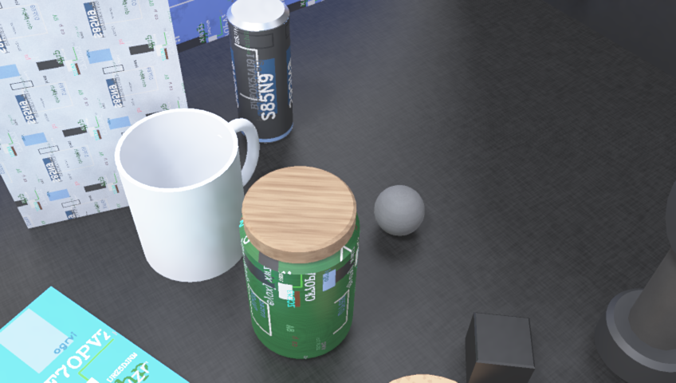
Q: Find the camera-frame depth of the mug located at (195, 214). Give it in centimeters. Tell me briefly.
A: The mug located at (195, 214) sits about 46.2 cm away.
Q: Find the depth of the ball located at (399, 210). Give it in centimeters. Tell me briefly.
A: The ball located at (399, 210) sits about 52.6 cm away.
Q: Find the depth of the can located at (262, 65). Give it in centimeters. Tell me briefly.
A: The can located at (262, 65) sits about 55.8 cm away.
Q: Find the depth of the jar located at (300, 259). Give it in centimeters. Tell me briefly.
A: The jar located at (300, 259) sits about 38.6 cm away.
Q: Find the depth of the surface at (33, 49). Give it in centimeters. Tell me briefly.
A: The surface at (33, 49) sits about 43.9 cm away.
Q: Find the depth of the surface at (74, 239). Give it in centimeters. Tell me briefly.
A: The surface at (74, 239) sits about 54.4 cm away.
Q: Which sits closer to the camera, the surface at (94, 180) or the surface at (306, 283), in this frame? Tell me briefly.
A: That's the surface at (306, 283).
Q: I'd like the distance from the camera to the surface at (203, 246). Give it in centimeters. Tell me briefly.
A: Estimated at 48.9 cm.
